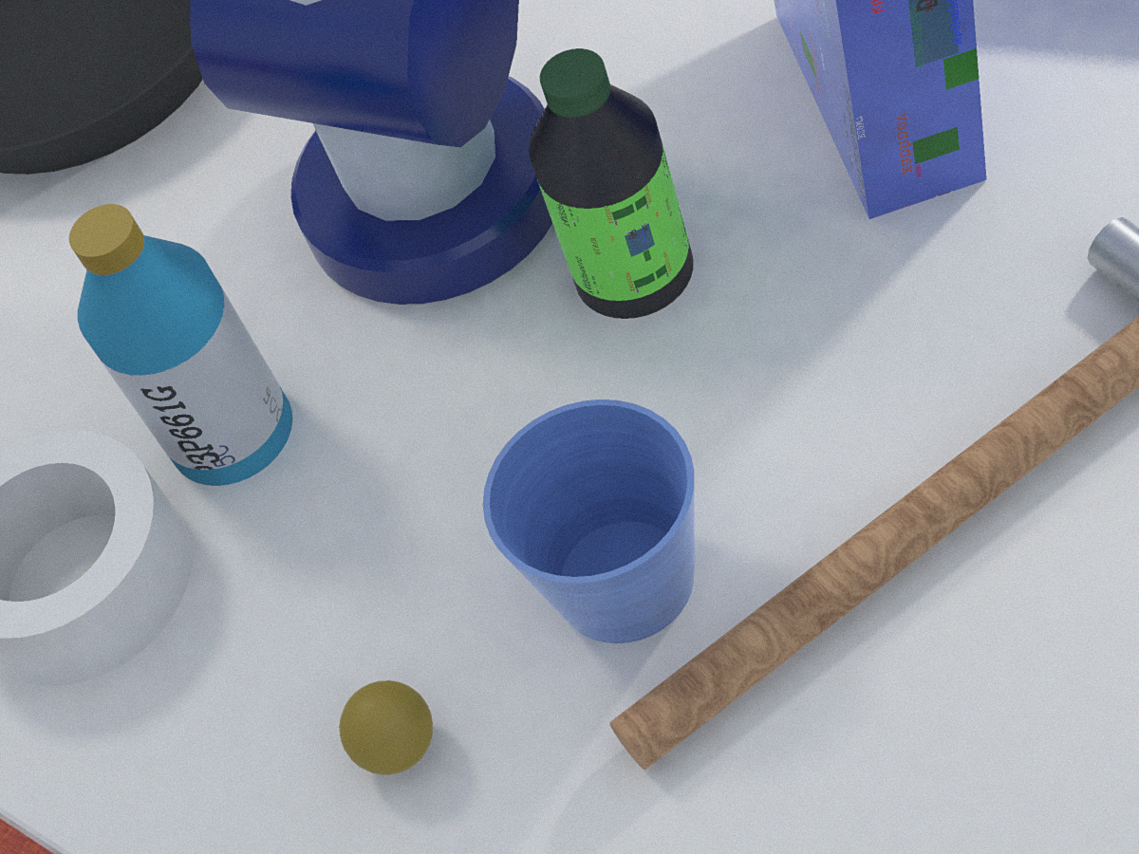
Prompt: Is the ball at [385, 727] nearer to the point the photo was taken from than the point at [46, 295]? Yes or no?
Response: Yes

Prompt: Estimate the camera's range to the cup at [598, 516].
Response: 35.5 inches

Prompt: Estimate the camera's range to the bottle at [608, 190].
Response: 35.4 inches

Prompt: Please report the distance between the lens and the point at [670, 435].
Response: 32.9 inches

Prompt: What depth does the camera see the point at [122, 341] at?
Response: 34.8 inches

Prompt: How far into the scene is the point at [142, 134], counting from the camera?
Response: 44.5 inches

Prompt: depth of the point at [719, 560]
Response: 34.9 inches

